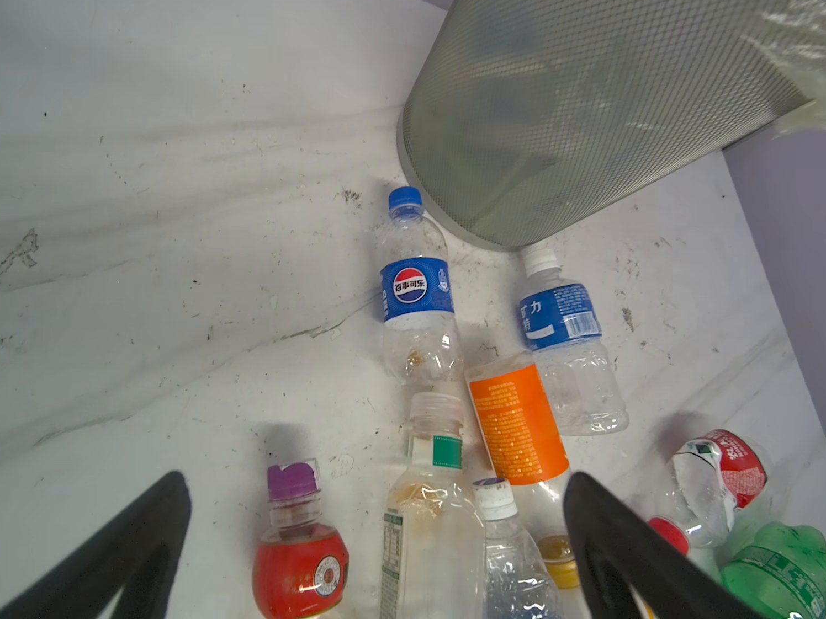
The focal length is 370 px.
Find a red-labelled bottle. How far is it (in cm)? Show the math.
Pixel: (303, 558)
Edge pixels: (260, 539), (342, 539)
Size in the image = 342 − 260 = 82 px
Real size ≈ 4.7 cm
Depth = focal length × real size / size in the image = 370 × 4.7 / 82 = 21.2 cm
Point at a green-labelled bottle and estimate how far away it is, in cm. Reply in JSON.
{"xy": [785, 574], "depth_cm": 33.6}
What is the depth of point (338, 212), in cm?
34.8
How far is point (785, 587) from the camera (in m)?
0.329
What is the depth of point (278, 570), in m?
0.205
